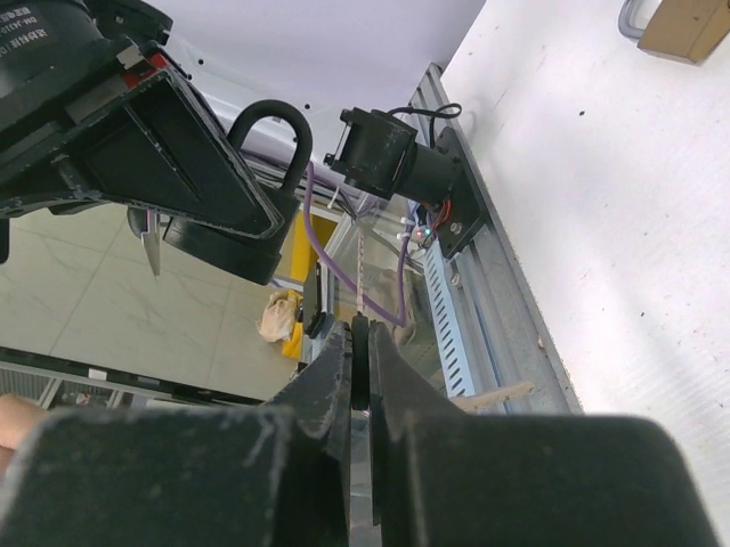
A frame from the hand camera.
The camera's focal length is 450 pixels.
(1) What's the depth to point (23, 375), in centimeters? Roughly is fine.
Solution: 223 centimeters
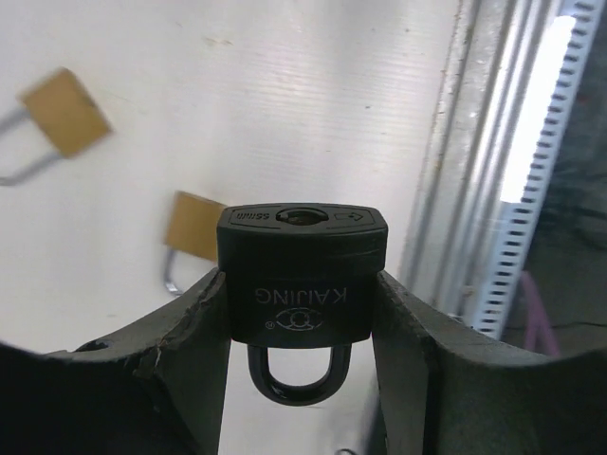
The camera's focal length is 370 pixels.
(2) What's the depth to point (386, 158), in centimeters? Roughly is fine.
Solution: 34 centimeters
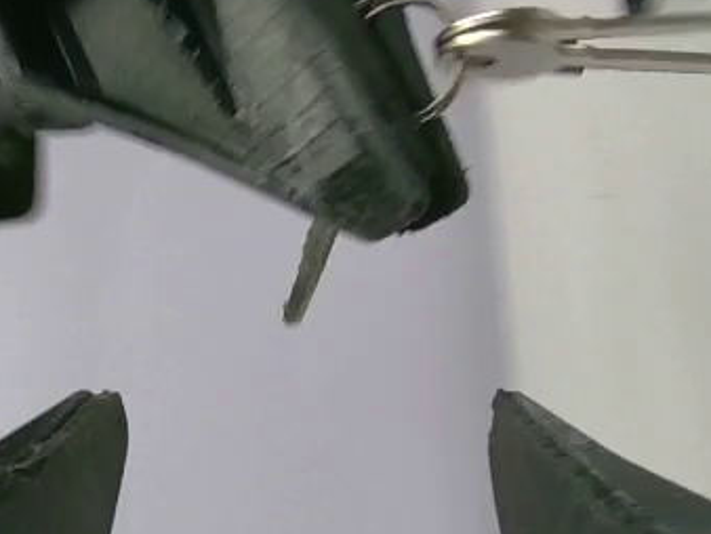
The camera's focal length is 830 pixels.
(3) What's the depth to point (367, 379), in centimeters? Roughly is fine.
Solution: 73 centimeters
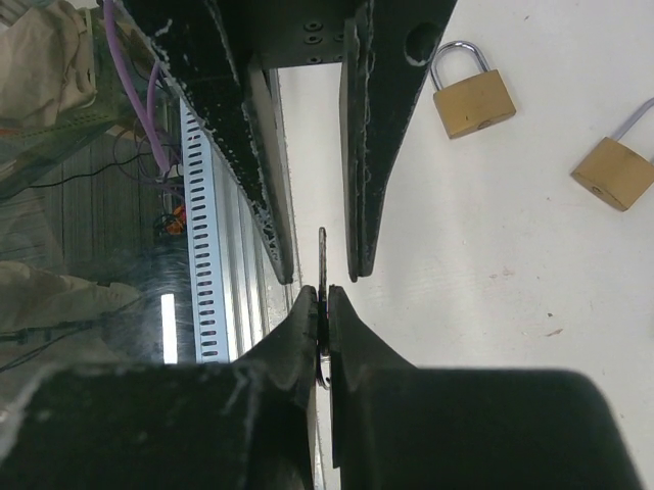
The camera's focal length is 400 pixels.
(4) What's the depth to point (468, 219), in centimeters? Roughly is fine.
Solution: 39 centimeters
